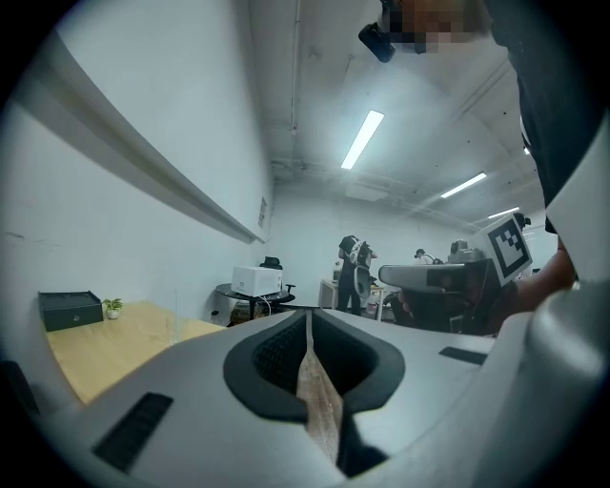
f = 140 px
(1) What's the distance from my viewpoint to pixel 334,294? Measure in metres.
Solution: 2.34 metres, roughly.
(2) What's the length of the vector from pixel 355,142 to pixel 340,204? Measure in metres.
Solution: Roughly 1.91 metres.
(3) I'm trying to figure out how much farther back pixel 287,266 is than pixel 380,130. Any idea? Measure in metres.
Solution: 1.52 metres more distance.
(4) How much farther into the scene does pixel 340,204 lie than pixel 231,213? Measure in metres.
Solution: That's about 2.25 metres.
(5) Compute the depth of pixel 355,142 in camera coordinates. Measure in metres.
Solution: Roughly 1.73 metres.
(6) Could you estimate how far pixel 312,155 is from the camera? Measure in metres.
Solution: It's 2.49 metres away.
